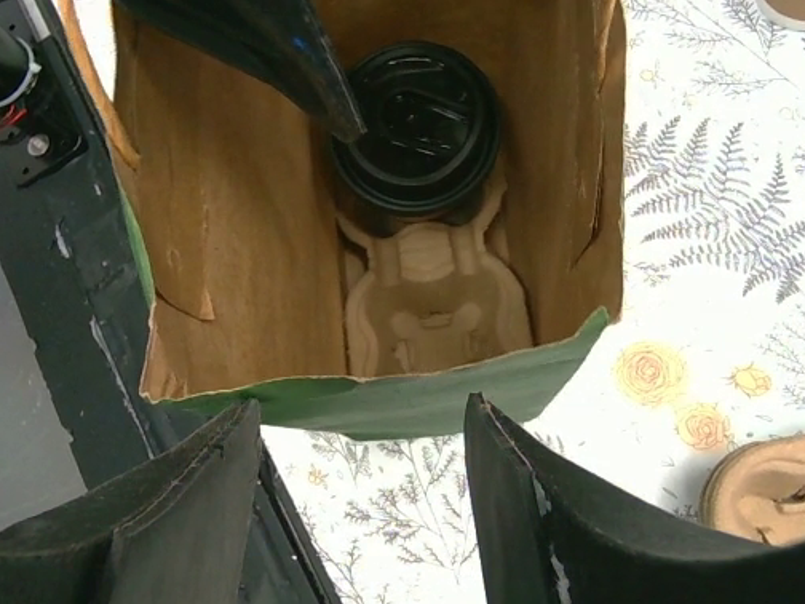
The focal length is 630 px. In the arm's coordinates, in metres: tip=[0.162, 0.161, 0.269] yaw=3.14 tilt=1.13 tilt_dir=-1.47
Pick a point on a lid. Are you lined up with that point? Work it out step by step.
Lid: at (425, 154)
Going straight down, the gripper lands at: (455, 462)
Error right in the image: about -0.001 m
Error up in the image: about 0.149 m
Image right, in the arm's axes = (cos(yaw), sin(yaw)) = (cos(3.14), sin(3.14)) = (-1.000, 0.002)
Image up, in the arm's axes = (-sin(yaw), cos(yaw)) = (-0.002, -1.000)
Move = error right * image right + error up * image up = -0.001 * (-1.000, 0.002) + 0.149 * (-0.002, -1.000) = (0.001, -0.149) m
New position = tip + move = (0.162, 0.161) + (0.001, -0.149) = (0.163, 0.012) m
Length of the move = sqrt(0.001^2 + (-0.149)^2) = 0.149 m
Lined up (within 0.02 m)? 0.149 >= 0.02, so no
